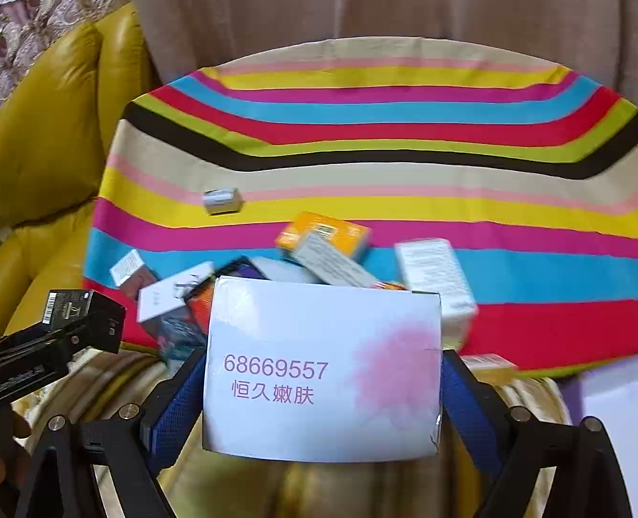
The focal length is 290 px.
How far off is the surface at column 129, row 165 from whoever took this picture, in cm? approximately 35.0 centimetres
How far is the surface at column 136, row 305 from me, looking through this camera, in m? approximately 0.282 metres
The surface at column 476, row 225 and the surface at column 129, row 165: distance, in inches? approximately 18.2 inches
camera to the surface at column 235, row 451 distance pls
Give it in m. approximately 0.081 metres
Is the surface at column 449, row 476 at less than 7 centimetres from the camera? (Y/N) N
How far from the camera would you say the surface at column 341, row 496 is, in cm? approximately 10.1 centimetres
